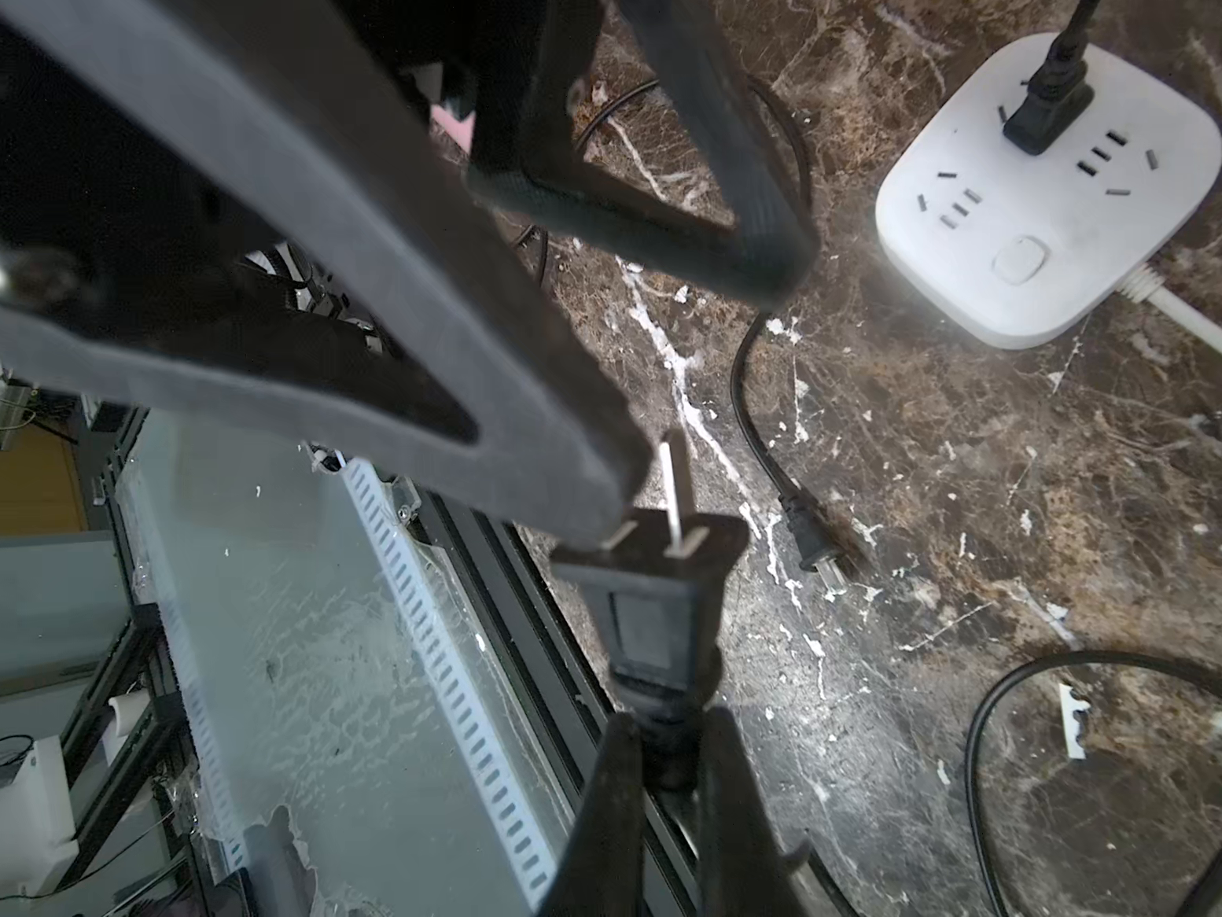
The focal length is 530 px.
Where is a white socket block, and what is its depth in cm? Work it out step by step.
Location: (1014, 237)
Edge pixels: (951, 98), (1133, 268)
Size in the image = √((1133 - 951)² + (268 - 98)²) = 249 px
Physical size ≈ 9.8 cm
Distance = focal length · physical size / size in the image = 530 · 9.8 / 249 = 20.9 cm
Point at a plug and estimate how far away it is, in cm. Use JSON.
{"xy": [800, 509], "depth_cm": 26.7}
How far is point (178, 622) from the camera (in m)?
0.606
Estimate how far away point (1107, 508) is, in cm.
21.9
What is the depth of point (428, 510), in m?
0.415
